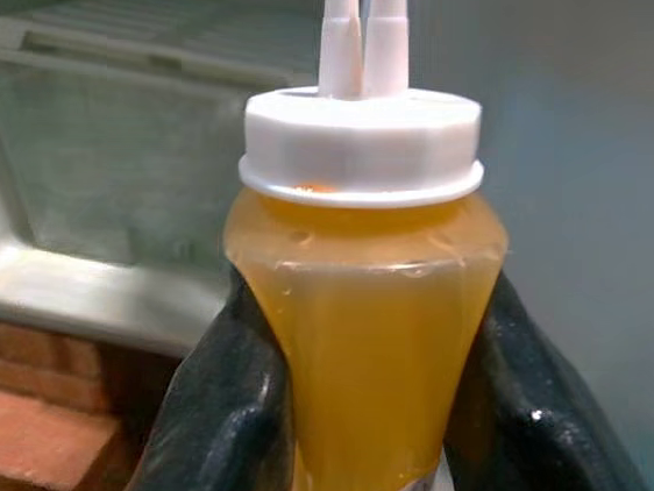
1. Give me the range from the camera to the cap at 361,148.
2 inches
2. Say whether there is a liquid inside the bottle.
Yes, the bottle holds a yellow-orange liquid.
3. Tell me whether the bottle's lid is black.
No, it's white.
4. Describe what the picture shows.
A clear squeeze bottle of yellow-orange liquid with a white lid and nozzles is held between two black gripper fingers, with a greenish-grey surface and reddish bricks behind it.
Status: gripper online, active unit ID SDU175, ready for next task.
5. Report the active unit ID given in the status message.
The active unit ID is SDU175.
